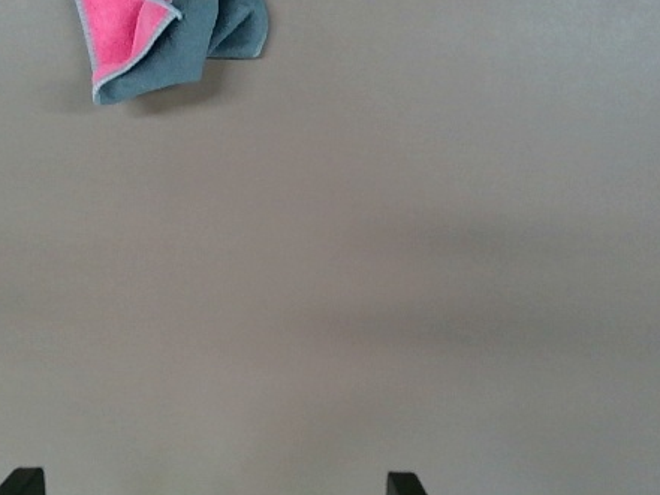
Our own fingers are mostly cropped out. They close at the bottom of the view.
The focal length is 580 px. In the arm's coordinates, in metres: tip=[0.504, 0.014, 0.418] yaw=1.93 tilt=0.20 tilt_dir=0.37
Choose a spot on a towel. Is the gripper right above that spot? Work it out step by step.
Towel: pixel (163, 12)
Spot straight below the gripper: (242, 202)
Gap right in the picture ≈ -0.054 m
Gap up in the picture ≈ 0.162 m
Picture right, in the arm's axes = (cos(yaw), sin(yaw)) = (cos(1.93), sin(1.93)) = (-0.352, 0.936)
Picture up, in the arm's axes = (-sin(yaw), cos(yaw)) = (-0.936, -0.352)
Move = gap right × picture right + gap up × picture up = -0.054 × (-0.352, 0.936) + 0.162 × (-0.936, -0.352) = (-0.133, -0.108) m
New position = tip + move = (0.504, 0.014) + (-0.133, -0.108) = (0.371, -0.094) m
Distance to move = √((-0.133)² + (-0.108)²) = 0.171 m
Lined up (within 0.02 m)? 0.171 ≥ 0.02, so no
